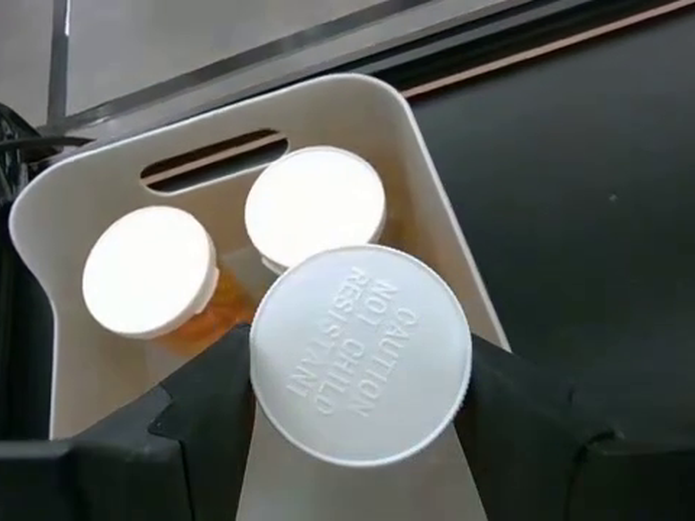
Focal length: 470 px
Operator: Give an estimate of the distance between the spot at pixel (245, 246) and the spot at pixel (209, 301). Measure in centimetres.
Robot: About 7.1 centimetres
Operator: Give the 3D distance separating the spot at pixel (112, 64) and the spot at pixel (666, 310). Measure in centimetres.
Robot: About 184.8 centimetres
Operator: What depth would a depth sensor at the camera report for the spot at pixel (355, 310)? Measure in centimetres.
Robot: About 9.9 centimetres
Operator: quick check: the spot at pixel (458, 44) or the spot at pixel (307, 220) closer to cam?
Robot: The spot at pixel (307, 220)
Operator: From the camera's point of view, is the spot at pixel (666, 310) more than 31 centimetres away?
Robot: No
